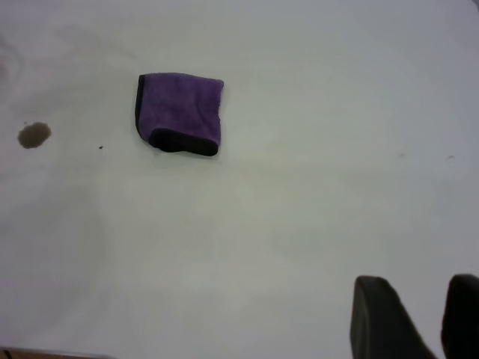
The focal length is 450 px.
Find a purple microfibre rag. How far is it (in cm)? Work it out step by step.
Pixel: (177, 116)
Edges: (135, 108), (218, 117)
Size in pixels = sqrt((218 - 135)**2 + (117 - 108)**2) = 83 px
Real size ~ 10.7 cm
Distance from the camera = focal length * real size / size in pixels = 450 * 10.7 / 83 = 58.0 cm
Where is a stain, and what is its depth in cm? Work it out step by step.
Pixel: (35, 134)
Edges: (21, 146), (46, 124)
Size in pixels = sqrt((46 - 21)**2 + (146 - 124)**2) = 33 px
Real size ~ 4.0 cm
Distance from the camera = focal length * real size / size in pixels = 450 * 4.0 / 33 = 54.5 cm
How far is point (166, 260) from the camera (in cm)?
49.2
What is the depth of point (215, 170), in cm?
54.9
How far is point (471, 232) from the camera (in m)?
0.507
